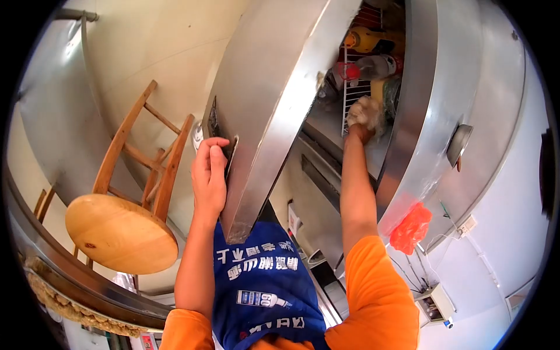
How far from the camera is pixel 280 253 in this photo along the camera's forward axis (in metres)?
0.55

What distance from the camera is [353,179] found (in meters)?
0.42

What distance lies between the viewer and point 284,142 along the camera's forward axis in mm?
219

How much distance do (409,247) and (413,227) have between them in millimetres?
104

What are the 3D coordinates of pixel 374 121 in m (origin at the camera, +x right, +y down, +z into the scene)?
(0.337, -0.185, 0.553)

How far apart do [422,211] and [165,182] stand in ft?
3.40

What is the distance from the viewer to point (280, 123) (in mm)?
202

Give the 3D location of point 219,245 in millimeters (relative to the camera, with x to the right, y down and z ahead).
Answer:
(-186, 224, 497)

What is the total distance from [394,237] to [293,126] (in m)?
0.83

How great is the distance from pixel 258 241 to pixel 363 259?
0.39m

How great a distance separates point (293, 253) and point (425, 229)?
0.69m

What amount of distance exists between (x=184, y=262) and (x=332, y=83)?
77.4cm

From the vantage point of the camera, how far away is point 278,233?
2.135 ft

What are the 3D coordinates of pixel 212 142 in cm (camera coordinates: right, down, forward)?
(-11.9, -5.5, 29.7)

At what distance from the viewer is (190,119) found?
72.1 centimetres

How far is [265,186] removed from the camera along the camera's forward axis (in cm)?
25.5

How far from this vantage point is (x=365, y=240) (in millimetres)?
305

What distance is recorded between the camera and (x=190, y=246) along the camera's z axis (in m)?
0.29
